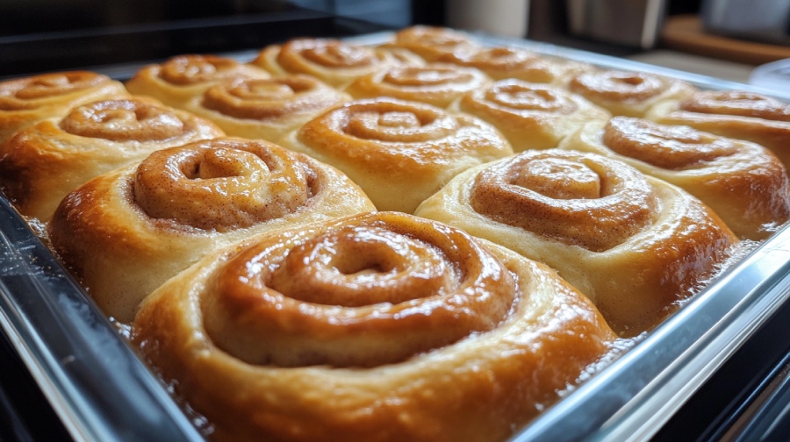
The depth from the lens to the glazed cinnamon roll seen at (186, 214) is 0.24 meters.
